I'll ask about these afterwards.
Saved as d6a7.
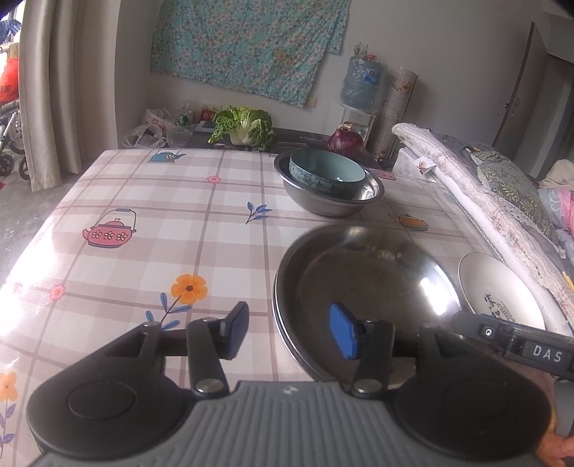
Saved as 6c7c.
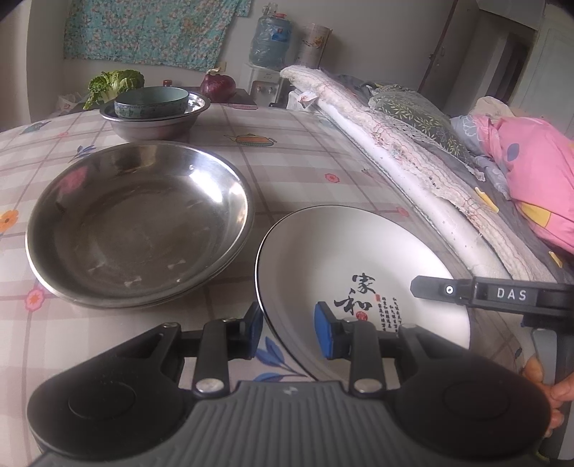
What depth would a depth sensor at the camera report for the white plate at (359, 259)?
Approx. 23.1cm.
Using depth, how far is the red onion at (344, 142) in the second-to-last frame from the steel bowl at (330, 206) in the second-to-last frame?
Approx. 37.7cm.
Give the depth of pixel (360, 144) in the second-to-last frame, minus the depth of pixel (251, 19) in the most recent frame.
-78.8cm.
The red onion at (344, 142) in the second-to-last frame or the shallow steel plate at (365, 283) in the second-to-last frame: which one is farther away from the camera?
The red onion.
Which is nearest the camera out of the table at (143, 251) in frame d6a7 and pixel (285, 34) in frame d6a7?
The table at (143, 251) in frame d6a7.
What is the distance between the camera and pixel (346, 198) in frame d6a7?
Approx. 35.7cm.
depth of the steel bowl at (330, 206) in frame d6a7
Approx. 35.4cm.
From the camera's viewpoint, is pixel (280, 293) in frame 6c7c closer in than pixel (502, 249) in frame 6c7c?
Yes.
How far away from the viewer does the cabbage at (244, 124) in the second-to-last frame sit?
Approx. 60.3cm.
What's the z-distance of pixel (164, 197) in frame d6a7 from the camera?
Approx. 34.7cm.
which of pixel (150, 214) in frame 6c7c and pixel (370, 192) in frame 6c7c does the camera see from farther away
Pixel (370, 192) in frame 6c7c.
